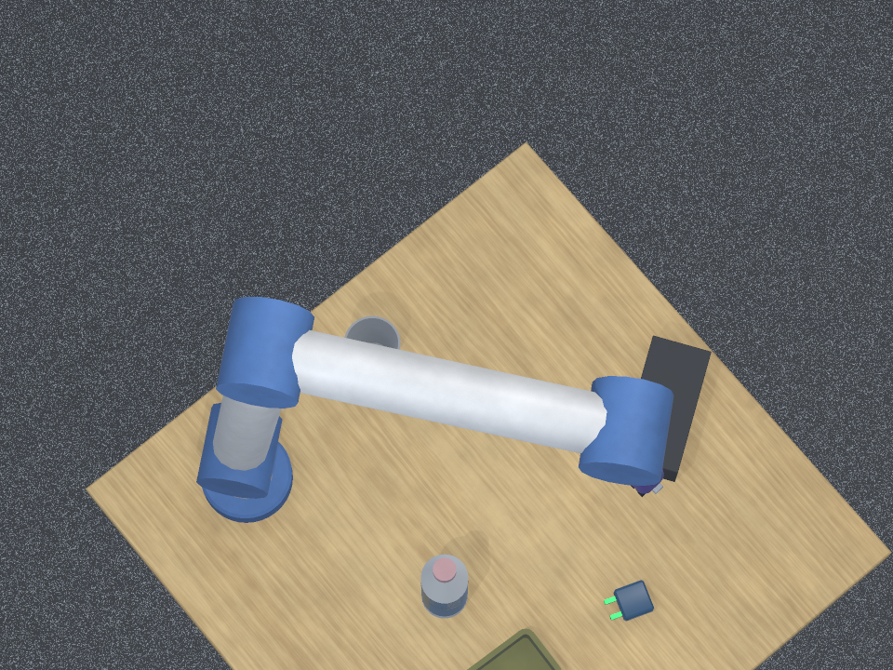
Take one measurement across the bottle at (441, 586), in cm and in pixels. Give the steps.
Physical size ≈ 5.9 cm
Edge pixels: (421, 586), (467, 586)
Size in the image = 467 − 421 = 46 px
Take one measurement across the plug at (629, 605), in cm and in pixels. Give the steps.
Physical size ≈ 4.4 cm
Edge pixels: (622, 586), (634, 618)
Size in the image = √((634 − 622)² + (618 − 586)²) = 34 px
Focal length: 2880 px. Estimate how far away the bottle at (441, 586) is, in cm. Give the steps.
Depth = focal length × physical size / size in the image = 2880 × 5.9 / 46 = 369.4 cm
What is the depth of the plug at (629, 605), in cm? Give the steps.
Depth = focal length × physical size / size in the image = 2880 × 4.4 / 34 = 372.7 cm
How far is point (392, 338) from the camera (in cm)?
387.5
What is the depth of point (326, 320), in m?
3.937
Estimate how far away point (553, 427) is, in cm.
322.6
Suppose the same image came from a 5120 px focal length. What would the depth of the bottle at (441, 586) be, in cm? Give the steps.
Depth = focal length × physical size / size in the image = 5120 × 5.9 / 46 = 656.7 cm
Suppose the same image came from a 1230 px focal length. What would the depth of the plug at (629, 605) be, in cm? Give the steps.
Depth = focal length × physical size / size in the image = 1230 × 4.4 / 34 = 159.2 cm
